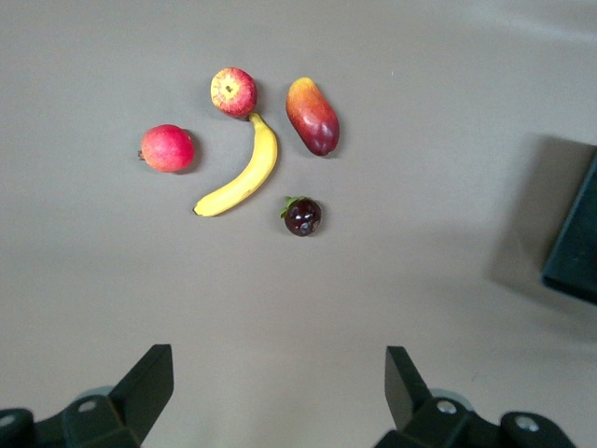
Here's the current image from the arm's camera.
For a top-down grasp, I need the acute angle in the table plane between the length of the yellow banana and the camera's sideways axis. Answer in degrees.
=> about 58°
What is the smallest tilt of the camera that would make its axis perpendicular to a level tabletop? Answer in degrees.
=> about 8°
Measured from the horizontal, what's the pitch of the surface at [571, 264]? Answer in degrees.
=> about 2°
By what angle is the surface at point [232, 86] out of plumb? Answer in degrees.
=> about 86°
